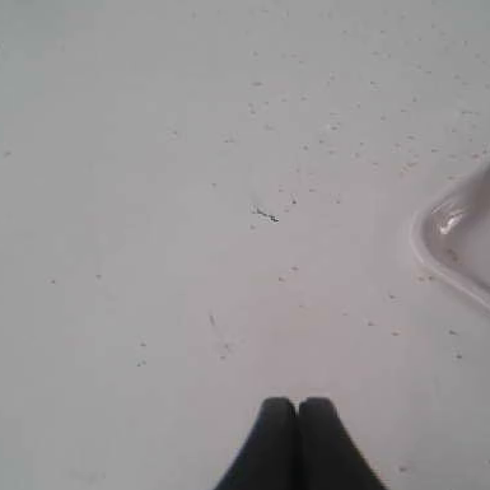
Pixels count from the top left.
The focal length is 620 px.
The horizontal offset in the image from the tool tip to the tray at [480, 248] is 9 cm to the right.
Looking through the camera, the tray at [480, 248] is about 30 cm away.
